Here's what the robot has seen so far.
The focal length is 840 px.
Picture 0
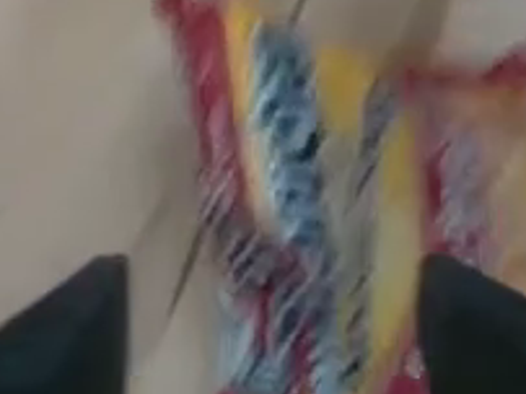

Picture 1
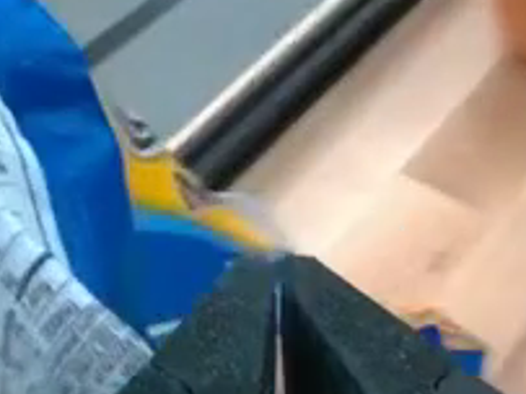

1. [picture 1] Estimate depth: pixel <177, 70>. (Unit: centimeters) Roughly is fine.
175 cm
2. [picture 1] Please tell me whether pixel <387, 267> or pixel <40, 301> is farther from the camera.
pixel <387, 267>
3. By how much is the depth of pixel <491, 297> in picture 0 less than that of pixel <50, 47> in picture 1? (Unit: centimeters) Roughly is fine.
2 cm
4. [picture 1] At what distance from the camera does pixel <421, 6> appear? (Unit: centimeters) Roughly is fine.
41 cm
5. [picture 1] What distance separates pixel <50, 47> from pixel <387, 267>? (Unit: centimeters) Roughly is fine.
22 cm
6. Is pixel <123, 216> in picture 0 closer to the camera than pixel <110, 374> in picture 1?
no
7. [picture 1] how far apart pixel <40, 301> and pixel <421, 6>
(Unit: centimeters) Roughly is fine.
34 cm
